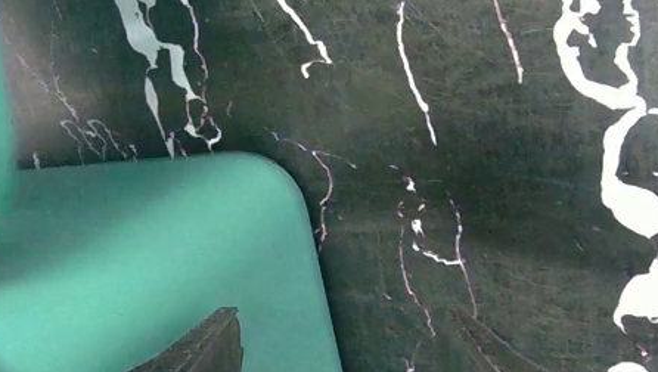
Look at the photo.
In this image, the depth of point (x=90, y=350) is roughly 13.3 cm.
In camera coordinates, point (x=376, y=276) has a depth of 21.1 cm.
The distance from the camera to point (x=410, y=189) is 19.5 cm.
